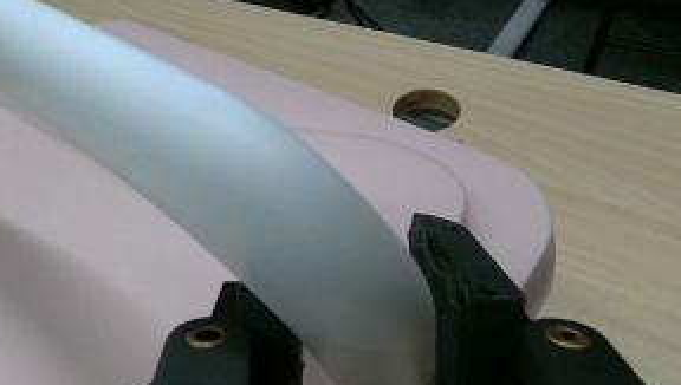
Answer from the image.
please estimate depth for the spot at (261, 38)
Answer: About 48.3 centimeters
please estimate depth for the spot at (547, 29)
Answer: About 155.7 centimeters
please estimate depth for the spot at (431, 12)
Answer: About 167.9 centimeters
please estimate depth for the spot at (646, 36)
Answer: About 148.4 centimeters
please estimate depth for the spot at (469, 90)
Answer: About 40.3 centimeters
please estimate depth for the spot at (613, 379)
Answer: About 6.3 centimeters
